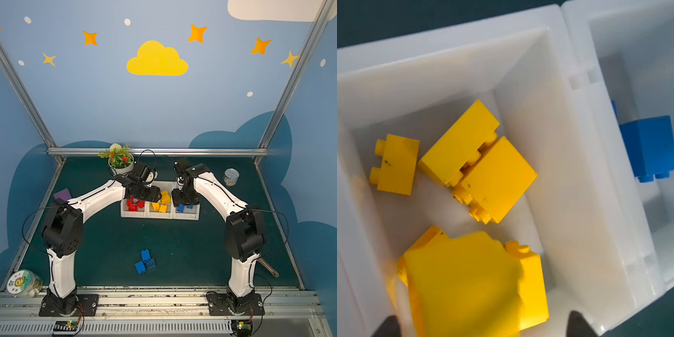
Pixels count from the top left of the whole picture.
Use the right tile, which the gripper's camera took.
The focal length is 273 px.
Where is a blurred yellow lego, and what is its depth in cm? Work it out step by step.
Pixel: (463, 297)
Edges: (411, 314), (517, 283)
Size in pixels = sqrt((517 - 411)^2 + (314 - 283)^2) = 110 px
True size ≈ 5.1 cm
Depth = focal length * true size / size in pixels = 273 * 5.1 / 110 = 12.7 cm
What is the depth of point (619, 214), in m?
0.13
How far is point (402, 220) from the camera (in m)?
0.18
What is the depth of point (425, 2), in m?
0.19
